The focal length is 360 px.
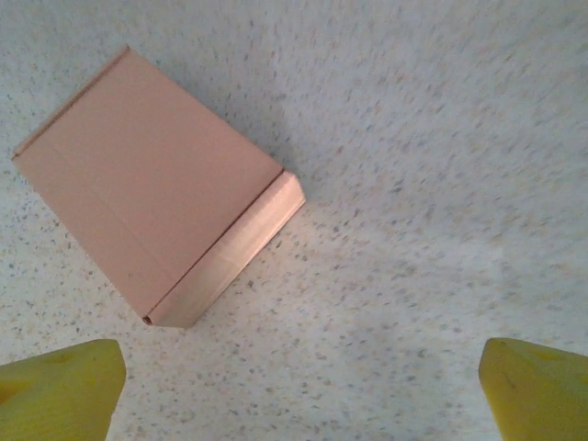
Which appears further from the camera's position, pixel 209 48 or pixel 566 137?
pixel 209 48

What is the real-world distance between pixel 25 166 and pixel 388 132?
0.731ft

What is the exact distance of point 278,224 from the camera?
0.207 meters

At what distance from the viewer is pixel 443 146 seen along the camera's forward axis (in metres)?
0.215

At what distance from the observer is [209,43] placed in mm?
275

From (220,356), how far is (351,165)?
0.446 ft

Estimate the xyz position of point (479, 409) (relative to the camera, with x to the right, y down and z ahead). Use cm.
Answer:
(8.8, 8.9, 17.1)

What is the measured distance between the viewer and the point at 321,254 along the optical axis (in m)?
0.208

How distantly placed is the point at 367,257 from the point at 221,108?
0.478ft

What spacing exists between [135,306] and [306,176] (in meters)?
0.121

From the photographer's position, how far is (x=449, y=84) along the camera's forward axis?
22.7 cm

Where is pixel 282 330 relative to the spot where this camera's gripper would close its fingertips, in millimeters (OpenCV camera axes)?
(-8, 24, 106)

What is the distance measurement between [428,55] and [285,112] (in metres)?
0.102

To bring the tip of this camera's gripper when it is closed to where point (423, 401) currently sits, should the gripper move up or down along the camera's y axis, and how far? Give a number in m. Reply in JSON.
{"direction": "down", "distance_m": 0.053}

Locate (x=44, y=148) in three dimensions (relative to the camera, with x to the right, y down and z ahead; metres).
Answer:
(-0.153, -0.046, 0.217)

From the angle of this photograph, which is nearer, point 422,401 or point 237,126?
point 422,401

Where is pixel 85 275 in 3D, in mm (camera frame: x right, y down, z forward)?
(-136, 33, 232)

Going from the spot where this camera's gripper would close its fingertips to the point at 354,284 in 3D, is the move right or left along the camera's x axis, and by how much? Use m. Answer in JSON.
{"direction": "right", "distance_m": 0.031}

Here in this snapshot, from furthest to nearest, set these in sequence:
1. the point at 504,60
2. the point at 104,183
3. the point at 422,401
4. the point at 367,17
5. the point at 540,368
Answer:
the point at 367,17
the point at 504,60
the point at 104,183
the point at 422,401
the point at 540,368

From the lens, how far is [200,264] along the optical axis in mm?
175

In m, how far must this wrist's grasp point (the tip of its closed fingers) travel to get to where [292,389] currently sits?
0.109

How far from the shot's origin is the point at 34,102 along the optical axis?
11.42 inches

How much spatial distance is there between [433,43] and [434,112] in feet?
0.177

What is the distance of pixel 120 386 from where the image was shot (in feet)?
0.309

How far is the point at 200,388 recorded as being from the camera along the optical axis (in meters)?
0.197

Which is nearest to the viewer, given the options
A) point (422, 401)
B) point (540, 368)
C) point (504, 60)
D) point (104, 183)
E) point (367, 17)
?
point (540, 368)

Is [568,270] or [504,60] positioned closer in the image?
[568,270]
